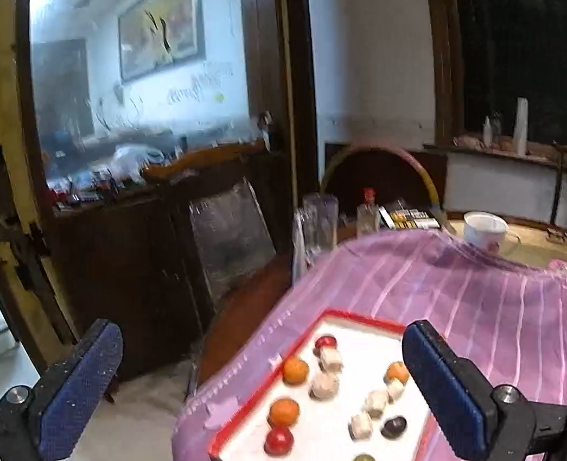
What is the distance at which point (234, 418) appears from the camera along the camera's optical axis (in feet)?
1.084

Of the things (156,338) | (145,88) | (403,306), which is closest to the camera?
(403,306)

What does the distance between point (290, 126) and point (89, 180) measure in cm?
105.1

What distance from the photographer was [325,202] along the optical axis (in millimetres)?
744

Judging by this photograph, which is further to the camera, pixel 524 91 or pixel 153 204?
pixel 524 91

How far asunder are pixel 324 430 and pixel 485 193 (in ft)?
5.391

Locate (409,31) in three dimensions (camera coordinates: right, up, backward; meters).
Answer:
(0.712, 1.082, -1.503)

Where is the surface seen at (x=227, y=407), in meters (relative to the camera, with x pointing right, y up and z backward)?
(-0.071, -0.234, -0.393)

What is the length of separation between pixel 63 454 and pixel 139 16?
4.838 feet

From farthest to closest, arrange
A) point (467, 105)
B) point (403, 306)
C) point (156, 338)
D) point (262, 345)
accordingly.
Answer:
point (467, 105), point (156, 338), point (403, 306), point (262, 345)

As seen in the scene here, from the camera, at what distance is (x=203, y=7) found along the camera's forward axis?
1311 mm

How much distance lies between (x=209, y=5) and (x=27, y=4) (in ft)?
2.984

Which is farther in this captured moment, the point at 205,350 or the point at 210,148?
the point at 210,148

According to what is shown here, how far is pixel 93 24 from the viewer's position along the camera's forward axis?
918 mm

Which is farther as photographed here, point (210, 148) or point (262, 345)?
point (210, 148)

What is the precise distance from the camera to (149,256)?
3.937 feet

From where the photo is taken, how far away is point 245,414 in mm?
347

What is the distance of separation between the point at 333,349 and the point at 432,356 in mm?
372

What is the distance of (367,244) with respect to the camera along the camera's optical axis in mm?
630

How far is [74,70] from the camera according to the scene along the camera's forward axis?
0.920 m

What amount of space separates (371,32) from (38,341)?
2.251 meters

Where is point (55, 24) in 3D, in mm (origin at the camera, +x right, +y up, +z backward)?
(-775, 712, -783)

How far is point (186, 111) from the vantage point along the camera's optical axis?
4.575 ft
